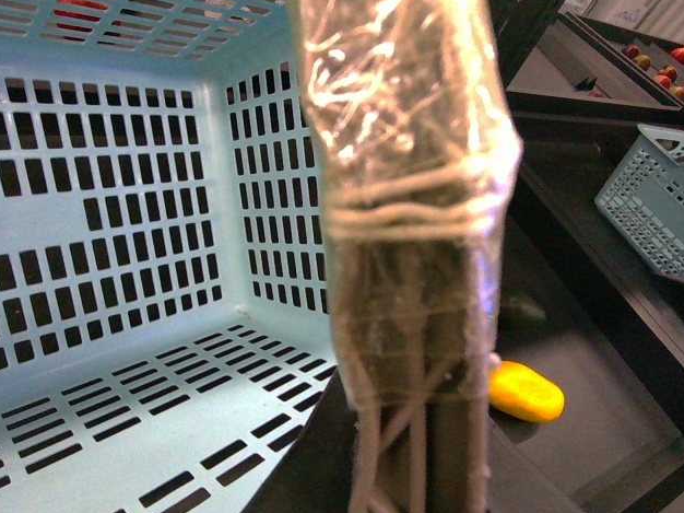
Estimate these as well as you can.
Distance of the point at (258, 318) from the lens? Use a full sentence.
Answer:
The distance between the lens and the point at (258, 318) is 34.7cm.
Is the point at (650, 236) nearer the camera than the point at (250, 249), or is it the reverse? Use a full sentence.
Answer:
Comparing the point at (650, 236) with the point at (250, 249), the nearer to the camera is the point at (250, 249).
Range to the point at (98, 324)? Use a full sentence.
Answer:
The range from the camera to the point at (98, 324) is 30.0cm.
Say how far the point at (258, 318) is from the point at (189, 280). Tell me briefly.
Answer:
Straight-line distance, the point at (258, 318) to the point at (189, 280): 6.1cm.
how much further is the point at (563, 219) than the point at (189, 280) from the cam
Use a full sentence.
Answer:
The depth of the point at (563, 219) exceeds that of the point at (189, 280) by 48.1cm.
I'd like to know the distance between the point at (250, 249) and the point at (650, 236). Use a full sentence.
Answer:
The vector from the point at (250, 249) to the point at (650, 236) has a length of 88.2cm.
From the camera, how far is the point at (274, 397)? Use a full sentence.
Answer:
Relative to the camera, the point at (274, 397) sits at a depth of 26.2cm.
